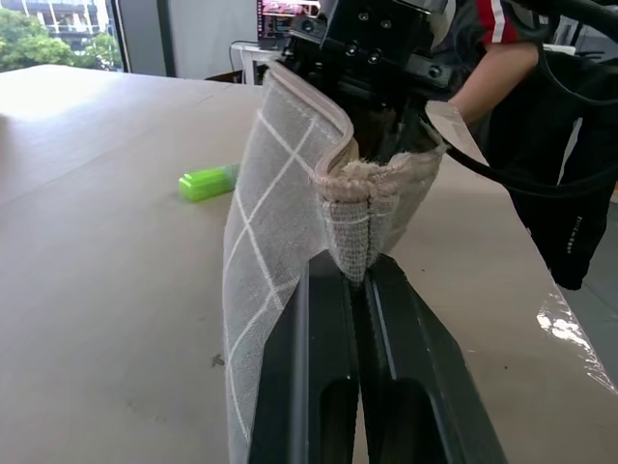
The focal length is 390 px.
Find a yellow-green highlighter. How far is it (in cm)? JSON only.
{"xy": [208, 182], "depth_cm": 30.4}
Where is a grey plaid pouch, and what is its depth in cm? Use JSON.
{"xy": [281, 232], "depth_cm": 12.8}
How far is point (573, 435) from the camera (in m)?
0.151
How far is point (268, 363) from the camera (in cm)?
6.4
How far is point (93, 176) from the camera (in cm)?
33.1
